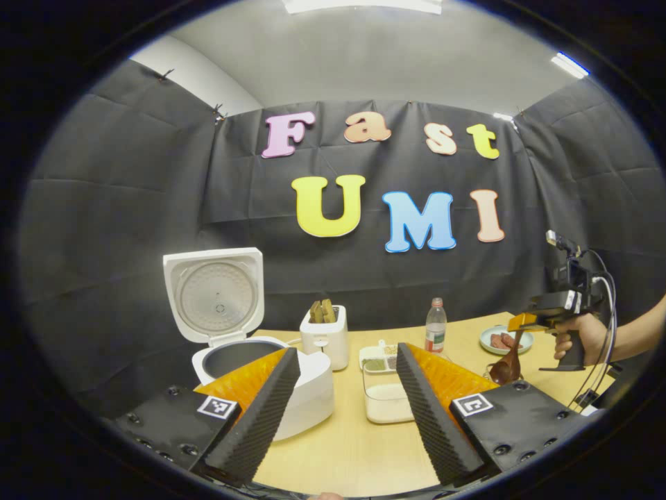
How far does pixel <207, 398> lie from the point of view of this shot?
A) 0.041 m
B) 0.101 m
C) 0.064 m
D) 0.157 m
C)
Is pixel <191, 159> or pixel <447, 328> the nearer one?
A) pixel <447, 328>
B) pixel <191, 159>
A)
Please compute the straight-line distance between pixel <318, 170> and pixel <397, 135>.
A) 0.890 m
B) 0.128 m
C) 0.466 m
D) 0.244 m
C)
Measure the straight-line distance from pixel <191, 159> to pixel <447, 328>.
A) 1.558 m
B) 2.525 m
A)
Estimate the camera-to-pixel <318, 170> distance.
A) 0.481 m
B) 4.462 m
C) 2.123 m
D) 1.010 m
D)
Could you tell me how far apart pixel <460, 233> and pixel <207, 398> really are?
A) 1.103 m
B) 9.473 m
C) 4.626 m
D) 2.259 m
A)
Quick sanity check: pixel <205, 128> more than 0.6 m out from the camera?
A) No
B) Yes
B)
